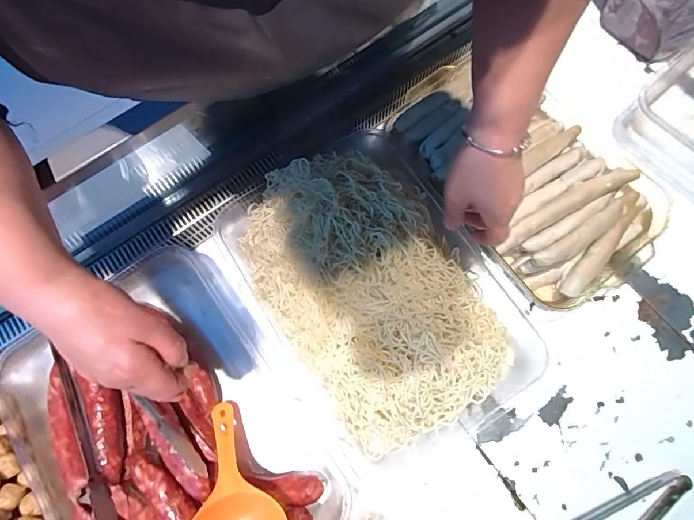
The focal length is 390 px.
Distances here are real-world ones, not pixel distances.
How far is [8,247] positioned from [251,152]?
1.057 feet

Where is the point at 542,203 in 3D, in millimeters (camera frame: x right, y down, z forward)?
(270, -78, 538)

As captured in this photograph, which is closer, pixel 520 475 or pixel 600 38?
pixel 520 475

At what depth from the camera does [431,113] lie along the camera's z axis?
1.946 feet

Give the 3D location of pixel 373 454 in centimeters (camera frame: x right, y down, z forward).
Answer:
(3.3, 24.2, 48.7)

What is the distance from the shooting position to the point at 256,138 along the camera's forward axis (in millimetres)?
553

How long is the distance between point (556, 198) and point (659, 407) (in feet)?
0.99

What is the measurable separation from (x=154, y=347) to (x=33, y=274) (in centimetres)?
10.2

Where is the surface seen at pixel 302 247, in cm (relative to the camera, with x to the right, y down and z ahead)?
(-5.2, -1.5, 46.0)

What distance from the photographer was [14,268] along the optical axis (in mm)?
292

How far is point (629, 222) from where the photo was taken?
0.54 metres

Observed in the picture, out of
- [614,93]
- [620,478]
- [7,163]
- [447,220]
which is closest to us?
[7,163]

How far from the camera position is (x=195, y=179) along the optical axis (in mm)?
555

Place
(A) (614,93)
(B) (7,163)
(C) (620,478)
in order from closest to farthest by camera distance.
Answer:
(B) (7,163)
(C) (620,478)
(A) (614,93)

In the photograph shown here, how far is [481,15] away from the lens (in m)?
0.34

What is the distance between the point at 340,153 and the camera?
56.2cm

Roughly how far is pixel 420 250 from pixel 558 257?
179mm

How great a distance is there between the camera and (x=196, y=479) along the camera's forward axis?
45.2 cm

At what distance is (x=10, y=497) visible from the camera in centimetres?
44.9

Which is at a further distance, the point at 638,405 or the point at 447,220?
the point at 638,405

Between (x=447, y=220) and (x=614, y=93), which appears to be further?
(x=614, y=93)

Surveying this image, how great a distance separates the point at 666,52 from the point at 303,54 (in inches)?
27.39

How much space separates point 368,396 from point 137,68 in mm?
382
